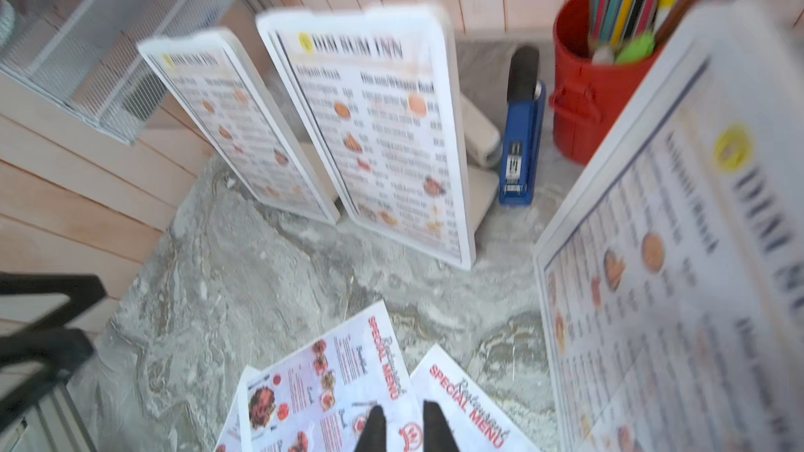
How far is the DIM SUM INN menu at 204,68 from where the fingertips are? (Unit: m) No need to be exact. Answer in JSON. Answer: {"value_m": 0.34}
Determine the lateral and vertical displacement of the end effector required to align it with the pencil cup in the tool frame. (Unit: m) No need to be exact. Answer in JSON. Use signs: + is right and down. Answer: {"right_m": 0.14, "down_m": -0.08}
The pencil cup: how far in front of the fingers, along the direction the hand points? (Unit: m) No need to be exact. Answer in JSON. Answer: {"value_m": 0.20}
